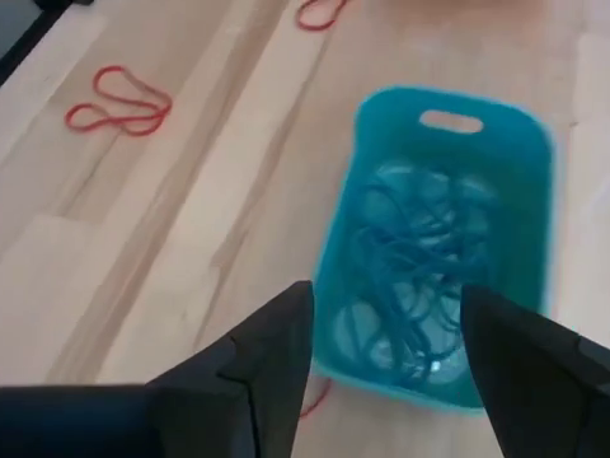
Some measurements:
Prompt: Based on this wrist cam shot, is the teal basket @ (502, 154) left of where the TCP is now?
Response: nope

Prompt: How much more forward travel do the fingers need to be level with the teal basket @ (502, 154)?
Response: 13.7 cm

